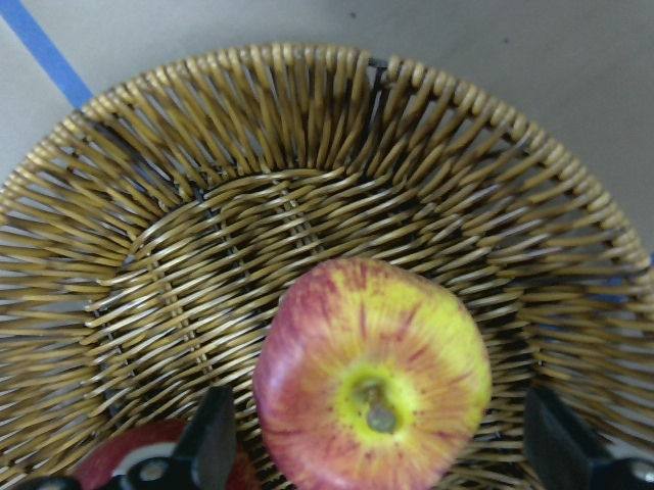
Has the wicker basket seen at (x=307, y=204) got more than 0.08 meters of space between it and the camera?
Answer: yes
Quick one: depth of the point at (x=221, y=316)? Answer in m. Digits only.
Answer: 0.205
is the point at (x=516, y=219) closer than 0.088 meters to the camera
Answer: no
